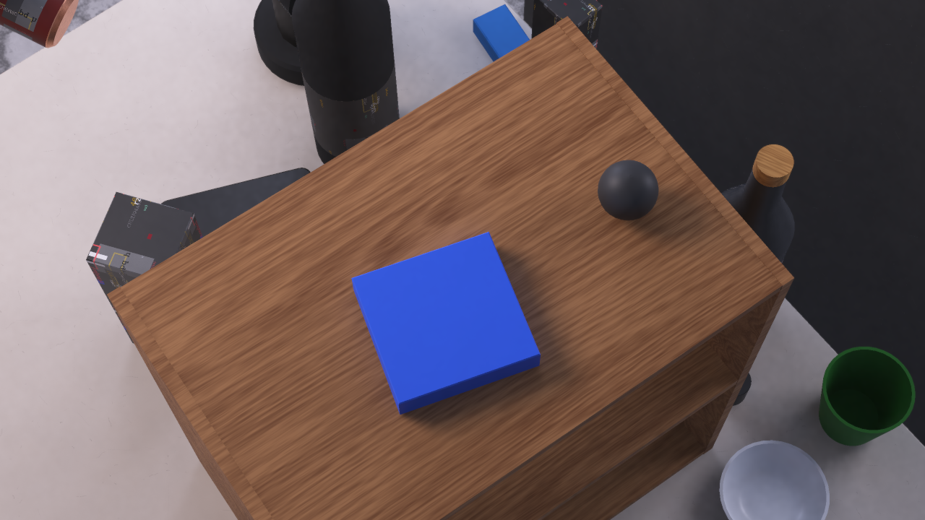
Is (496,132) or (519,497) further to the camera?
(519,497)

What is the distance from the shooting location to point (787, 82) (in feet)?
5.838

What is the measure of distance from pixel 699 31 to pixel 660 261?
880mm

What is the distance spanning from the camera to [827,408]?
136.9 cm

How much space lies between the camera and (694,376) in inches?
48.69

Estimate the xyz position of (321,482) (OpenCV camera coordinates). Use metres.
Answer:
(-0.093, 0.147, 1.003)

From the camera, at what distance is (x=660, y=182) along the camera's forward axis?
1.094 metres

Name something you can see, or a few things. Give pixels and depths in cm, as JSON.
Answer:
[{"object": "block", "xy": [498, 32], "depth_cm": 158.5}, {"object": "box", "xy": [445, 322], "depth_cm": 102.5}]

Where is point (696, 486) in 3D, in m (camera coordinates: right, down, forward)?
(0.218, 0.211, 1.408)

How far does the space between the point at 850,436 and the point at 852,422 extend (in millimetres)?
50

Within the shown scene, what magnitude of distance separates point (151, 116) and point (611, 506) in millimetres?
623

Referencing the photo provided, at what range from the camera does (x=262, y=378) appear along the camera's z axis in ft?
3.389

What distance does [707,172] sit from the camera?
2103 mm

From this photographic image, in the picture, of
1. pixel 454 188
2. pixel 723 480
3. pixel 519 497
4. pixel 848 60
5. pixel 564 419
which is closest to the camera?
pixel 564 419

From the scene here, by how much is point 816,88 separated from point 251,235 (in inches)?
34.52

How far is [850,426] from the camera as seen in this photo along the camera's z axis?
4.433 feet

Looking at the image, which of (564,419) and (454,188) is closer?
(564,419)

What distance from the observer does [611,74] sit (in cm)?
113.1
